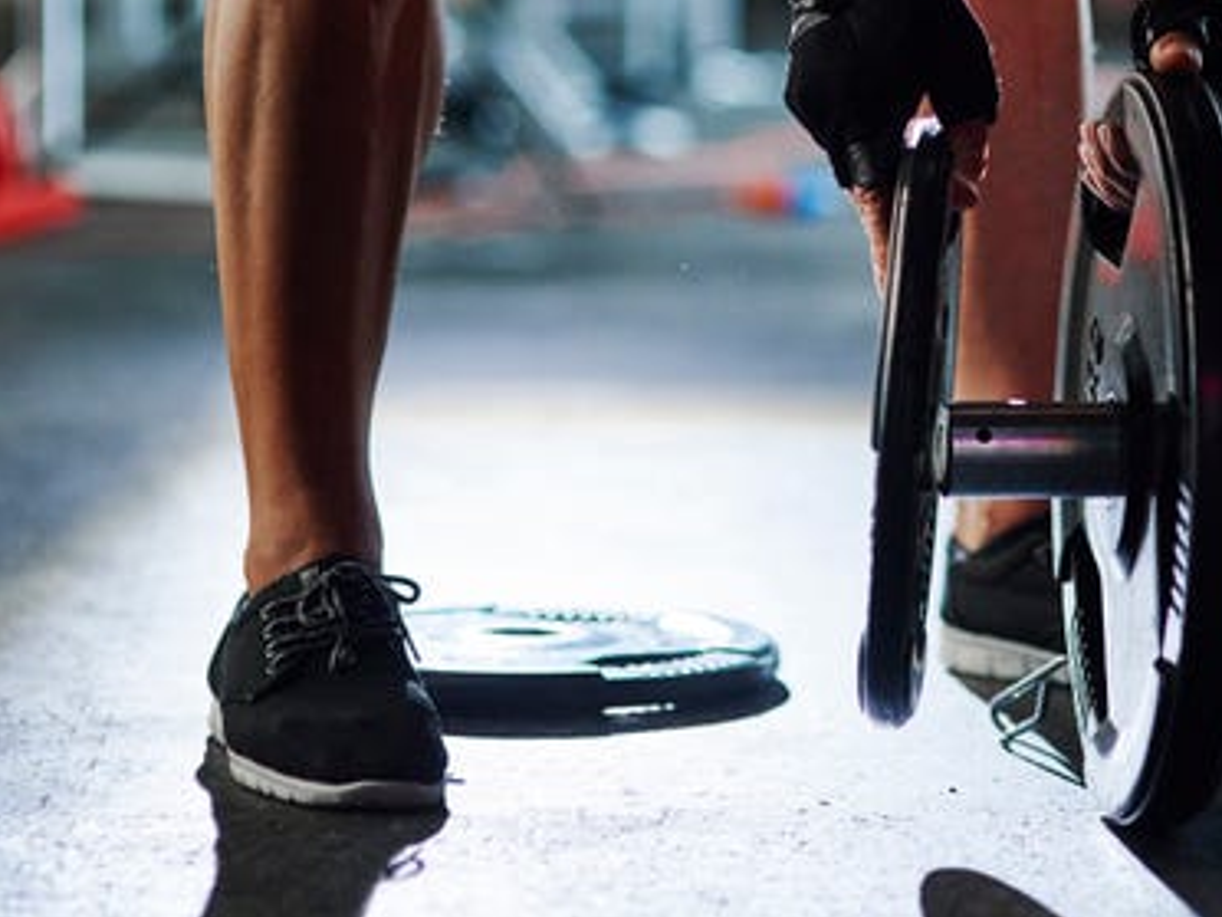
Prompt: Find the real distance, not the image one, between the barbell seen at x=1161, y=451 and the black workout glove seen at x=875, y=41. (in m) Roughly is fine.
Response: 0.2 meters.

Prompt: How far from the black sneaker seen at x=1036, y=629 is the black weight plate seen at x=1187, y=468, in m? Roughly is fine.
Response: 0.5 meters.

Prompt: Tell which is farther away: the black workout glove seen at x=875, y=41 or the black sneaker seen at x=1036, y=629.
Response: The black sneaker.

